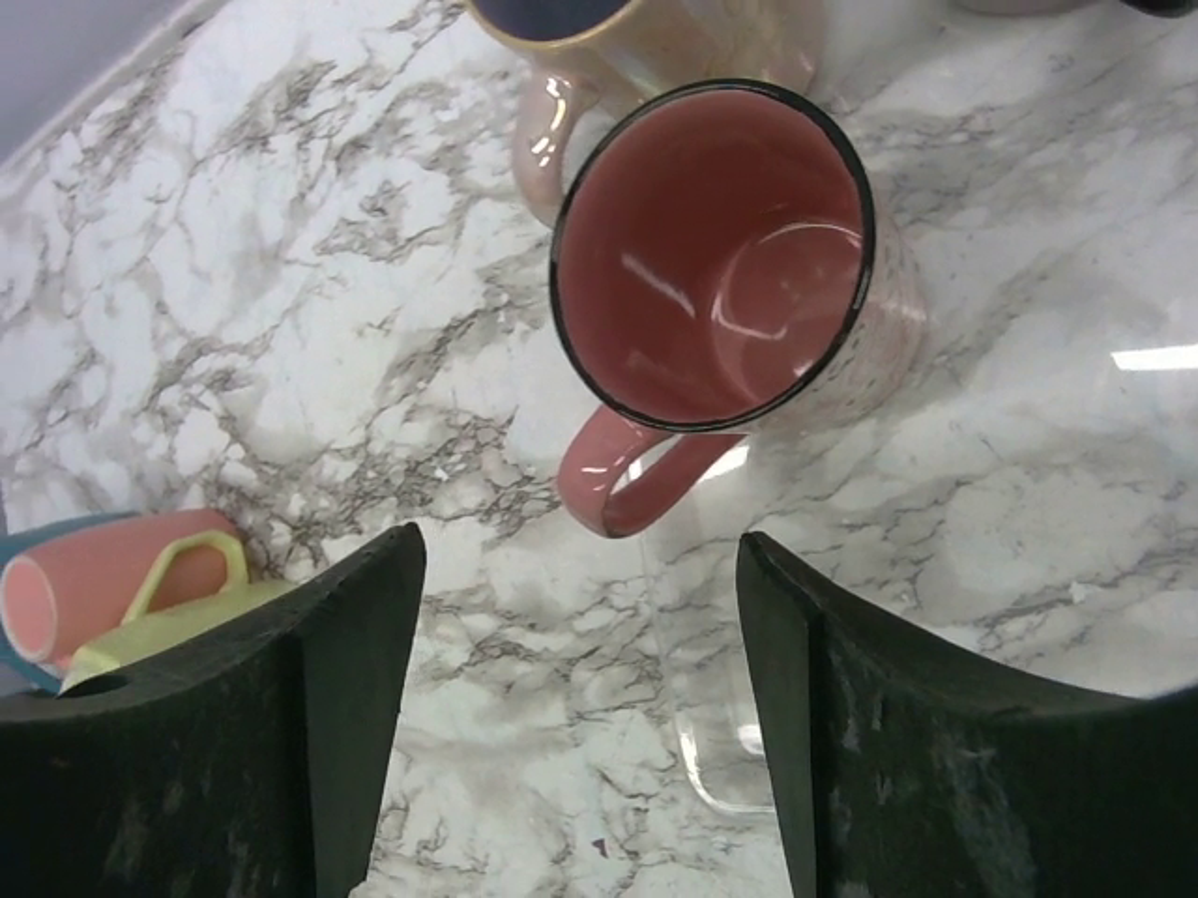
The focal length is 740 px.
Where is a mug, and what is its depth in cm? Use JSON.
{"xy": [734, 290], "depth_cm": 28.9}
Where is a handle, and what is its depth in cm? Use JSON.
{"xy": [609, 440], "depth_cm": 20.3}
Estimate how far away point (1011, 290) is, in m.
0.254
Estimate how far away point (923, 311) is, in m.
0.262
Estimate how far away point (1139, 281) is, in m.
0.237
